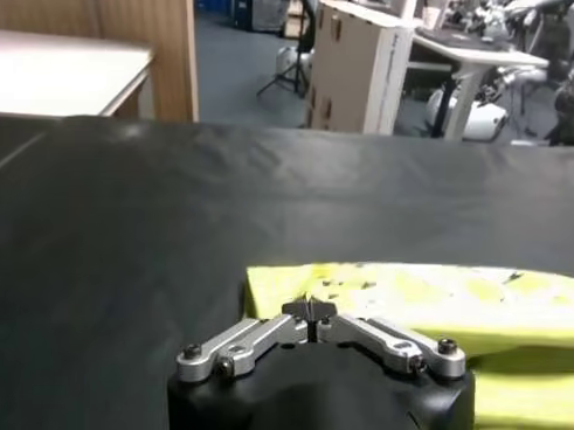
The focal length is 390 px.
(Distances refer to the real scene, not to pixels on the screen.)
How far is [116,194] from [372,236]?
27.4 cm

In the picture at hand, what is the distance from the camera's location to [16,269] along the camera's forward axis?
0.309 metres

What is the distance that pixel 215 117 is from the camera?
281.2 centimetres

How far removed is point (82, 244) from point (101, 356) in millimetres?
125

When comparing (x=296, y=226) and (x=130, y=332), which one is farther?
(x=296, y=226)

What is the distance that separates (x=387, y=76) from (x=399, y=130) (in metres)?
1.813

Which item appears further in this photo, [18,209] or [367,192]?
[367,192]

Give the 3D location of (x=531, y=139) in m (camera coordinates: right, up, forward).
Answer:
(1.935, 0.596, 2.991)

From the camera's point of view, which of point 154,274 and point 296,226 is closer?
point 154,274

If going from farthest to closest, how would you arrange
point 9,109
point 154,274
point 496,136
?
point 496,136 > point 9,109 > point 154,274

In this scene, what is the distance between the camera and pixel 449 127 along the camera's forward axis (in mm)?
1596

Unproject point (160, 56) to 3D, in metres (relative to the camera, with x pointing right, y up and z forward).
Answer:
(-0.344, 0.431, 1.047)

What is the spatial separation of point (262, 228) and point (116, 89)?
0.546 metres

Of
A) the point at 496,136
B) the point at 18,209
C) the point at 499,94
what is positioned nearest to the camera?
the point at 18,209

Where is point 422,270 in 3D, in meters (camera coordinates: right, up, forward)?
(0.103, -0.042, 0.290)

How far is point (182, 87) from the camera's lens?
3.402 feet

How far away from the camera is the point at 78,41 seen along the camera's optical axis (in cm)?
101.4

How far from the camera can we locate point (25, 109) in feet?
1.959

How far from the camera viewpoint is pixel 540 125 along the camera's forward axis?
10.773 ft

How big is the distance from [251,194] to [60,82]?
0.537 meters

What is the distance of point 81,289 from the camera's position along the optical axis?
0.298 meters

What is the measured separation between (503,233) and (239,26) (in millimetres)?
6212

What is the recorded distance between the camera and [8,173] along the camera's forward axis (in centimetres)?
42.7
